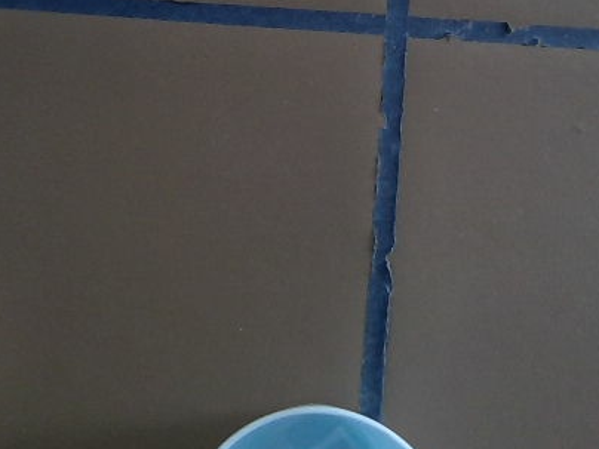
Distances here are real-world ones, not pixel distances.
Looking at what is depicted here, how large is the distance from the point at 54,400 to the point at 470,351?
0.171 meters

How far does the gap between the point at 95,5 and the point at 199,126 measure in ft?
0.248

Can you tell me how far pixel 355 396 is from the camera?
282mm

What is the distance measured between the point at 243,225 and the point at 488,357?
113 mm

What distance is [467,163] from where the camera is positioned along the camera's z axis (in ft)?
0.960

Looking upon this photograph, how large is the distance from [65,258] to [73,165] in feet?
0.133

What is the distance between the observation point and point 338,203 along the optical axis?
0.291 meters

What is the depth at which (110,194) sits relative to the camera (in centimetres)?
29.3

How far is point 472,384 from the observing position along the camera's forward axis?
0.926ft

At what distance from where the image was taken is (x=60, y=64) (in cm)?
30.0

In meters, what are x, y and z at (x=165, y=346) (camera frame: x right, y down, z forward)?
(-0.055, 0.050, 0.286)

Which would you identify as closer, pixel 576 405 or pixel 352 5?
pixel 576 405

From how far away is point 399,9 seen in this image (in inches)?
11.84

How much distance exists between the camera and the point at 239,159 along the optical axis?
294mm

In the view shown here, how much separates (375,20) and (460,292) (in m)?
0.124

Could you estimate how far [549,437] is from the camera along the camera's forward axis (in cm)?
28.0

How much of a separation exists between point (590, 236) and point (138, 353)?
19.3 centimetres

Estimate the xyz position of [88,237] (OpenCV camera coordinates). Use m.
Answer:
(-0.090, 0.006, 0.291)

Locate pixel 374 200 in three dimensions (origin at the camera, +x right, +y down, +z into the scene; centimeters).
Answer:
(3.2, -1.0, 29.1)
